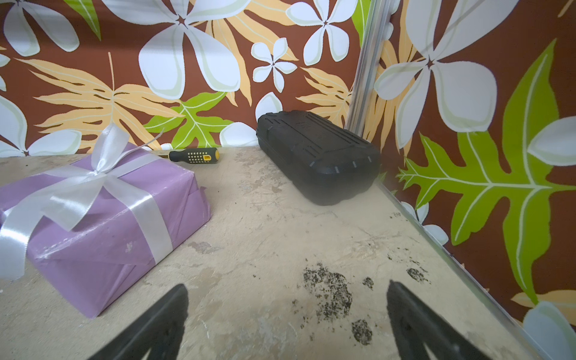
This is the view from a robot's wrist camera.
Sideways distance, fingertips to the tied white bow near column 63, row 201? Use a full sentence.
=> Relative to the jaws, the side-to-side position of the tied white bow near column 63, row 201 is 0.158 metres to the left.
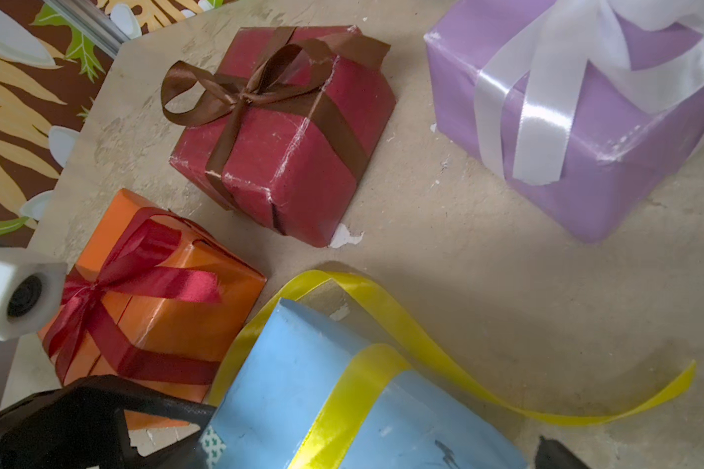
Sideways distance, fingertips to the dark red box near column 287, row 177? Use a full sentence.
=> Relative to the jaws, the side-to-side position of the dark red box near column 287, row 177 is 0.056 metres to the left.
